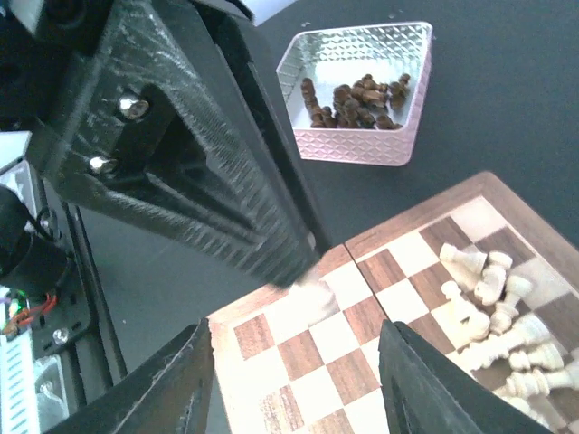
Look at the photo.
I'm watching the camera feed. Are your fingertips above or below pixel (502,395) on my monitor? Above.
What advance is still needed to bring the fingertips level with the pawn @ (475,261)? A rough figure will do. 15 cm.
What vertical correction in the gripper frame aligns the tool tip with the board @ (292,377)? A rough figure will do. Down by 15 cm.
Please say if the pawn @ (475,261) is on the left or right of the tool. Right.
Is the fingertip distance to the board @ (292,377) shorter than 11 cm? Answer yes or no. No.
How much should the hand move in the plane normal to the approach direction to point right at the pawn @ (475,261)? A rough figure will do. Right by 13 cm, then down by 7 cm.
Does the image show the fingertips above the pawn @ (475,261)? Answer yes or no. No.
